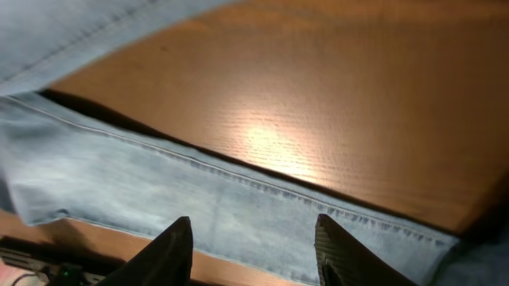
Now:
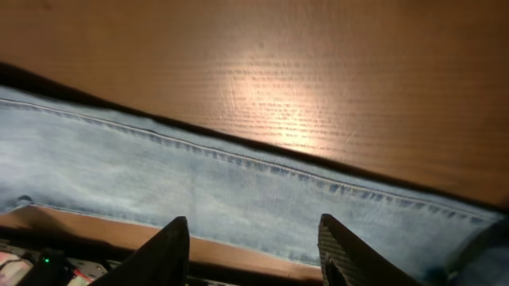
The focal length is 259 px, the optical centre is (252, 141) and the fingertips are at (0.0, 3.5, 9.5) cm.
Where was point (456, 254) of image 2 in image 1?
[430, 276]
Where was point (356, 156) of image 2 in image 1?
[348, 186]
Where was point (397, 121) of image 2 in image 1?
[376, 160]
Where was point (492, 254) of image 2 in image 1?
[452, 270]
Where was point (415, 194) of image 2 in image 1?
[392, 218]
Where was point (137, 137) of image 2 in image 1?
[180, 162]
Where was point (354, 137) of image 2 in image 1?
[346, 171]
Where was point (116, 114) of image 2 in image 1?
[169, 143]
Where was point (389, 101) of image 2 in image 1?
[370, 146]
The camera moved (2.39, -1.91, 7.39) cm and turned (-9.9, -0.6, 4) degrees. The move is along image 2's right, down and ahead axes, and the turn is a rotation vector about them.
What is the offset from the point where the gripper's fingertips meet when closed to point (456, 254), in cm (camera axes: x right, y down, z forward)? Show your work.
Match in image 1: (430, 276)
Lens distortion: small
Corrected for the turn = (430, 276) rotated by (9.9, 0.6, -4) degrees = (429, 212)
Disparity in y = 212 - 254 = -42 px
Pixels from centre = 212 - 141 = 71 px
Depth = (focal length * move down - pixels from centre * move ahead) / disparity = (259 * (-1.91) - 71 * 7.39) / (-42) = (-494.69 - 524.69) / (-42) = -1019.38 / (-42) = 24.3 cm
Right of the camera ≈ 19.5 cm
Down from the camera ≈ 10.7 cm
From the fingertips = (right, down, depth) - fingertips = (19.5, 10.7, 24.3) - (0.0, 3.5, 9.5) = (19.5, 7.2, 14.8) cm
Would closing now pinch that exact spot? no
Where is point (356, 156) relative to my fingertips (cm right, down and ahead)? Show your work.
Match in image 1: (348, 186)
Lens distortion: small
Corrected for the turn = (348, 186) rotated by (9.9, 0.6, -4) degrees = (351, 134)
Disparity in y = 134 - 156 = -22 px
Pixels from centre = 134 - 141 = -7 px
Depth = (focal length * move down - pixels from centre * move ahead) / disparity = (259 * (-1.91) - (-7) * 7.39) / (-22) = (-494.69 - (-51.73)) / (-22) = -442.96 / (-22) = 20.1 cm
Right of the camera = (x - centre x) * depth / focal length = (356 - 252) * 20.1 / 259 = 8.1 cm
Down from the camera = (y - centre y) * depth / focal length = (156 - 141) * 20.1 / 259 = 1.2 cm
From the fingertips = (right, down, depth) - fingertips = (8.1, 1.2, 20.1) - (0.0, 3.5, 9.5) = (8.1, -2.3, 10.6) cm
Would closing now pinch that exact spot? no
